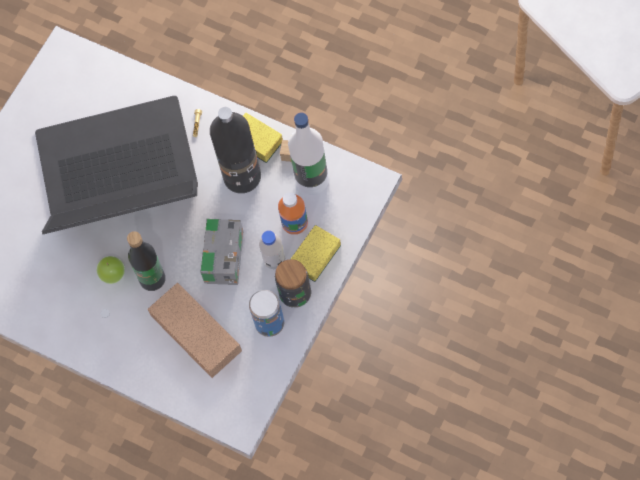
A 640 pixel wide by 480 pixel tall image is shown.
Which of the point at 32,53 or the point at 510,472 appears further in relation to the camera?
the point at 32,53

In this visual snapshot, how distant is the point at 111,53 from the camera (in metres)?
3.869

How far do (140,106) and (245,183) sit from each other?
342mm

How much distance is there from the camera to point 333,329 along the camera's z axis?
4.507 m

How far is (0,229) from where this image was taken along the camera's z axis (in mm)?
3706

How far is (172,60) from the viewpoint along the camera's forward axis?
488.6 cm

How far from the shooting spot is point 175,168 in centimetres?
372.1

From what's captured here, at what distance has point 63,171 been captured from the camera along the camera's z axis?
12.265ft

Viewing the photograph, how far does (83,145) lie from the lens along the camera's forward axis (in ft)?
12.344

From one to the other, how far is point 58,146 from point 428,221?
49.60 inches

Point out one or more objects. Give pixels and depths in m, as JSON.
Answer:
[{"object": "bottle", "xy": [292, 213], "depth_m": 3.557}, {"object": "jar", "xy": [293, 283], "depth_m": 3.471}]

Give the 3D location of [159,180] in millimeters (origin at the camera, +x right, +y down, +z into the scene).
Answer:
(-368, -136, 3712)

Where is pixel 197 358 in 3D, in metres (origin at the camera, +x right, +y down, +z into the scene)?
(-0.264, 0.256, 3.499)

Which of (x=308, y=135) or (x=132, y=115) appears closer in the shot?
(x=308, y=135)

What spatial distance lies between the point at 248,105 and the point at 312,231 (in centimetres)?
126.8

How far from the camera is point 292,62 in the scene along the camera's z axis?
4852 millimetres

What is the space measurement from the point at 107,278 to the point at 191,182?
29.1 cm
